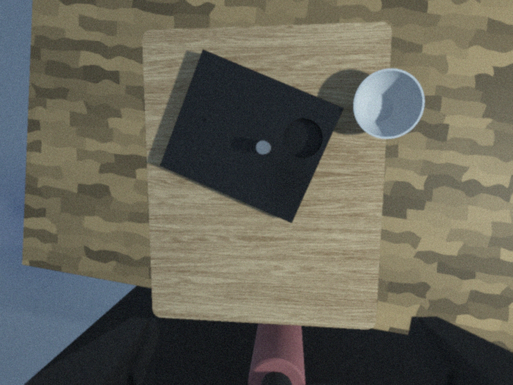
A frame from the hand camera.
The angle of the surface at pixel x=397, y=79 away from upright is 24°.
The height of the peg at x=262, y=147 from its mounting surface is 35 mm.
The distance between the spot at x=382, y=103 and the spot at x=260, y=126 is 174 mm.
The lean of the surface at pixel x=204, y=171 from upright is 90°.
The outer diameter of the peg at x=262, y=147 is 17 mm.
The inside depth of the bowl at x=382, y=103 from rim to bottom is 41 mm.
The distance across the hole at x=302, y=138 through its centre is 54 mm.
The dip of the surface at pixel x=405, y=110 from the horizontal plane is 55°.
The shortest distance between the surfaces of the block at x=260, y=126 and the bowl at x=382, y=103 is 13 mm.
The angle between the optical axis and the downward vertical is 9°.
